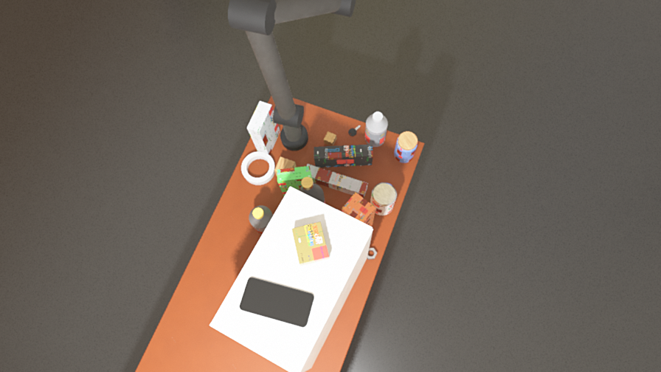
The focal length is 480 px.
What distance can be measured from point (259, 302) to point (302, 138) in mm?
658

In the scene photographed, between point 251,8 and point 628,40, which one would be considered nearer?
point 251,8

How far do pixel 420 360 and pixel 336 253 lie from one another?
1107 millimetres

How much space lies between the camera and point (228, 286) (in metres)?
1.45

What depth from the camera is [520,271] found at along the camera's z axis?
2074 mm

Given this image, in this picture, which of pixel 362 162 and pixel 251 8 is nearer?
pixel 251 8

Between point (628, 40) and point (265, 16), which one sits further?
point (628, 40)

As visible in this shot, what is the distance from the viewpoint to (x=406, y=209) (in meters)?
2.18

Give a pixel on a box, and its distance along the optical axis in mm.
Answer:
(310, 243), 1070 mm

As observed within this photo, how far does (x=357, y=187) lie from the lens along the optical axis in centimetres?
149.3

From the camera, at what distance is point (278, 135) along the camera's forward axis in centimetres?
160.8

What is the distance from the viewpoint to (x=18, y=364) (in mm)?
2024

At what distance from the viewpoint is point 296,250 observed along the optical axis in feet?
3.50

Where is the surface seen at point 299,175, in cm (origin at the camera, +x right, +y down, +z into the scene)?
(-8.8, -3.1, 137.0)

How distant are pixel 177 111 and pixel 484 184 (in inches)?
60.05

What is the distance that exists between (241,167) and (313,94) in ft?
3.12

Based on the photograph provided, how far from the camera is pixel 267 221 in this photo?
1.40 meters

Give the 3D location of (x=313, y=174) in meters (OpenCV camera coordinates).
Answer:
(-0.055, -0.036, 1.512)
